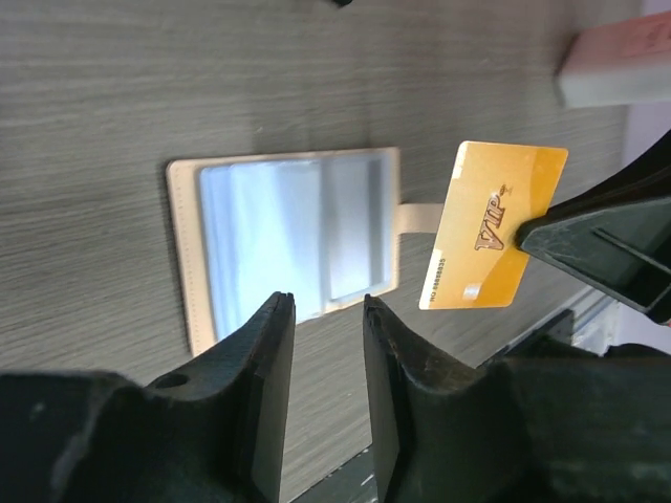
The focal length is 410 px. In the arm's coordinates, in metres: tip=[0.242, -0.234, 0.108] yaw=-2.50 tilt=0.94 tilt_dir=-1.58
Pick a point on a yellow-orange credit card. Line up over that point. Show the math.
Yellow-orange credit card: pixel (504, 183)
Where the gripper would land: (220, 265)
Error right in the picture ≈ 0.085 m
Error up in the picture ≈ 0.042 m
Picture right, in the arm's axes = (cos(yaw), sin(yaw)) = (cos(-2.50), sin(-2.50)) = (-0.801, -0.598)
Picture up, in the arm's axes = (-sin(yaw), cos(yaw)) = (0.598, -0.801)
Move = error right × picture right + error up × picture up = 0.085 × (-0.801, -0.598) + 0.042 × (0.598, -0.801) = (-0.043, -0.084) m
Goal = tip + move = (0.242, -0.234) + (-0.043, -0.084) = (0.199, -0.318) m
Distance to move = √((-0.043)² + (-0.084)²) = 0.094 m
Lined up already (within 0.02 m)? 0.094 ≥ 0.02, so no
